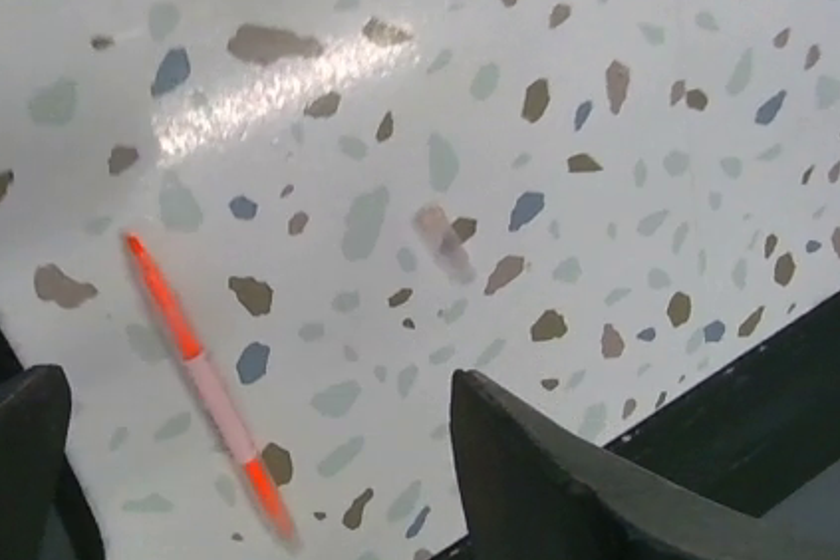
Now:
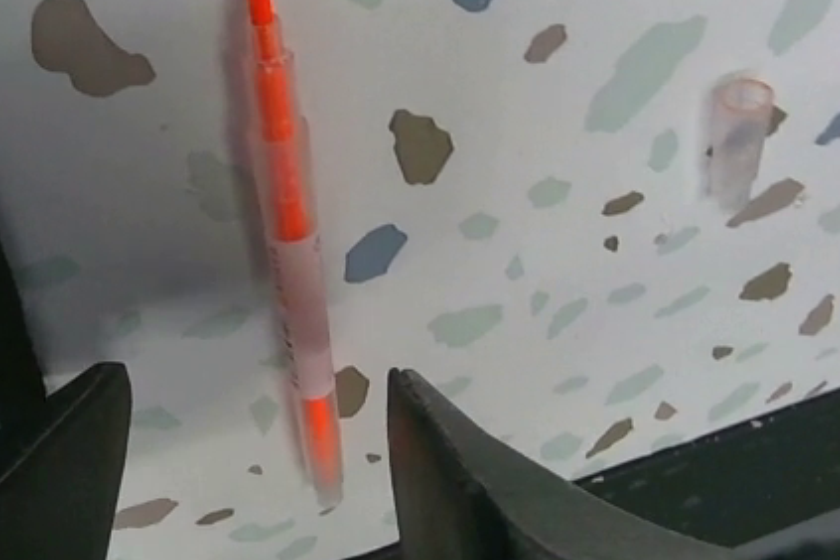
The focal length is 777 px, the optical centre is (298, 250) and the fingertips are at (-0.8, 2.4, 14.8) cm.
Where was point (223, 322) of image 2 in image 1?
[177, 424]
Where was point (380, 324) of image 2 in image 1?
[278, 409]
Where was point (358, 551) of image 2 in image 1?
out of view
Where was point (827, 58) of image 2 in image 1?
[478, 184]
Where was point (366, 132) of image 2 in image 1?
[216, 293]
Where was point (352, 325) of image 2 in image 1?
[258, 413]
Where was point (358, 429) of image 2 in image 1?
[297, 493]
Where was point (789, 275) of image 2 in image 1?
[560, 316]
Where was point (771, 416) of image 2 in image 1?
[638, 427]
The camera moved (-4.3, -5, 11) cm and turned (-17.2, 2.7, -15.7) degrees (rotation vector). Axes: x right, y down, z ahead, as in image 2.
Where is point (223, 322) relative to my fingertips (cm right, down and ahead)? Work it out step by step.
In image 1: (177, 424)
Lens distortion: small
Corrected for the turn = (177, 424) rotated by (17.2, -2.7, 15.7) degrees = (131, 147)
Shift in y = 147 - 322 = -175 px
Pixels from centre = 147 - 250 = -103 px
Depth = (focal length · move down - pixels from centre · move ahead) / shift = (777 · (-5) - (-103) · 11) / (-175) = (-3885 - (-1133)) / (-175) = -2752 / (-175) = 15.7 cm
Right of the camera = (x - centre x) · depth / focal length = (223 - 298) · 15.7 / 777 = -1.5 cm
Down from the camera = (y - centre y) · depth / focal length = (322 - 250) · 15.7 / 777 = 1.5 cm
Offset = (right, down, depth) - fingertips = (-1.5, 1.5, 15.7) - (-0.8, 2.4, 14.8) = (-0.7, -0.9, 0.9) cm
Between the fingers? maybe
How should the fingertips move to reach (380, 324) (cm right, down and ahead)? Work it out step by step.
In image 1: (278, 409)
Lens distortion: small
Corrected for the turn = (278, 409) rotated by (17.2, -2.7, 15.7) degrees = (232, 160)
Shift in y = 160 - 324 = -164 px
Pixels from centre = 160 - 250 = -90 px
Depth = (focal length · move down - pixels from centre · move ahead) / shift = (777 · (-5) - (-90) · 11) / (-164) = (-3885 - (-990)) / (-164) = -2895 / (-164) = 17.7 cm
Right of the camera = (x - centre x) · depth / focal length = (380 - 298) · 17.7 / 777 = 1.9 cm
Down from the camera = (y - centre y) · depth / focal length = (324 - 250) · 17.7 / 777 = 1.7 cm
Offset = (right, down, depth) - fingertips = (1.9, 1.7, 17.7) - (-0.8, 2.4, 14.8) = (2.7, -0.7, 2.9) cm
Between the fingers? no
